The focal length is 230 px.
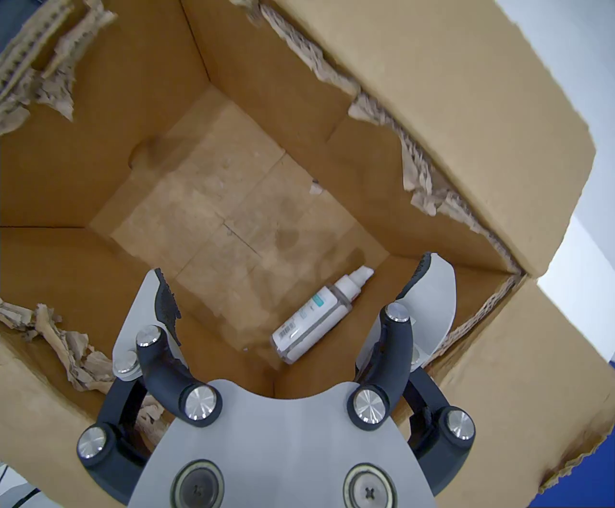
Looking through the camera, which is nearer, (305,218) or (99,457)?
(99,457)

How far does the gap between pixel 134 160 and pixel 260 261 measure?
0.181 metres

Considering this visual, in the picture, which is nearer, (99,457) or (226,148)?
(99,457)

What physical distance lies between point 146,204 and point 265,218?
0.438ft

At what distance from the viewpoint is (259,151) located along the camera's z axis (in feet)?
0.894

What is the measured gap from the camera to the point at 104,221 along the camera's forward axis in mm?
264

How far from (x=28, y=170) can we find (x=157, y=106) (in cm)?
13.1

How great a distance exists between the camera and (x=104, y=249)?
26.3 centimetres

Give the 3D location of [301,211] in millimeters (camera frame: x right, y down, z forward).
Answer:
(13, -46, 282)

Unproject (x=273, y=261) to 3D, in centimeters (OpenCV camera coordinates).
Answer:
(-2.1, 1.5, 27.9)

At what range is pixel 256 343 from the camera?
0.285m

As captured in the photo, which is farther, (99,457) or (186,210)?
(186,210)

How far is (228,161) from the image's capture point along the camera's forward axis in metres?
0.266

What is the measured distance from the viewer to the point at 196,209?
0.872 ft

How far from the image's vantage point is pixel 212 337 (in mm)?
274

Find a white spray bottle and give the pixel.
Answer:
[316, 316]

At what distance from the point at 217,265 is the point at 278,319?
3.88 inches

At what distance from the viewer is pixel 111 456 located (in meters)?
0.061
